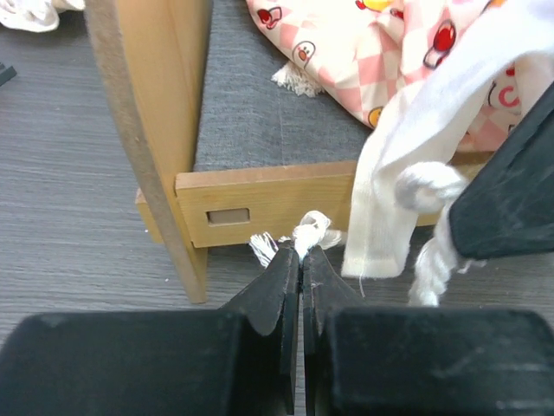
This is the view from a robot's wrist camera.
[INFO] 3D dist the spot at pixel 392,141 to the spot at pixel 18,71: 0.429 meters
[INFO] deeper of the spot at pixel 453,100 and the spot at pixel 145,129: The spot at pixel 145,129
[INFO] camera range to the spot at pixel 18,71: 0.408 meters
